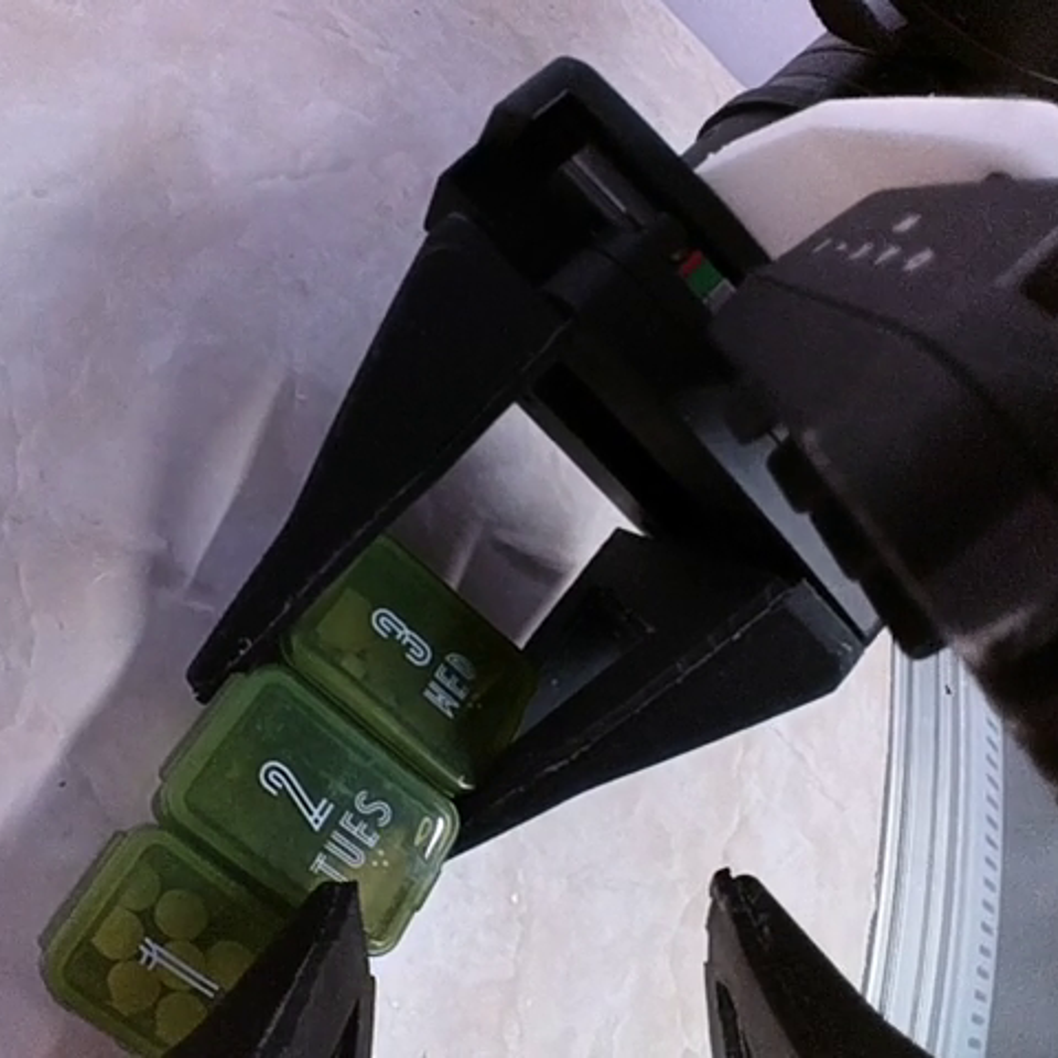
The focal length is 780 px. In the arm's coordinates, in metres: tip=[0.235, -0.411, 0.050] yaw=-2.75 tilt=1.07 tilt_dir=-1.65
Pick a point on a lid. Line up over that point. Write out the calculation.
Lid: pixel (276, 783)
Going straight down, the gripper lands at: (374, 903)
Error right in the image ≈ -0.029 m
Error up in the image ≈ 0.017 m
Image right, in the arm's axes = (cos(yaw), sin(yaw)) = (cos(-2.75), sin(-2.75)) = (-0.924, -0.382)
Image up, in the arm's axes = (-sin(yaw), cos(yaw)) = (0.382, -0.924)
Move = error right × image right + error up × image up = -0.029 × (-0.924, -0.382) + 0.017 × (0.382, -0.924) = (0.033, -0.005) m
Target = tip + move = (0.235, -0.411) + (0.033, -0.005) = (0.268, -0.416) m
Length of the move = √(0.033² + (-0.005)²) = 0.033 m
Lined up already (within 0.02 m)? 0.033 ≥ 0.02, so no
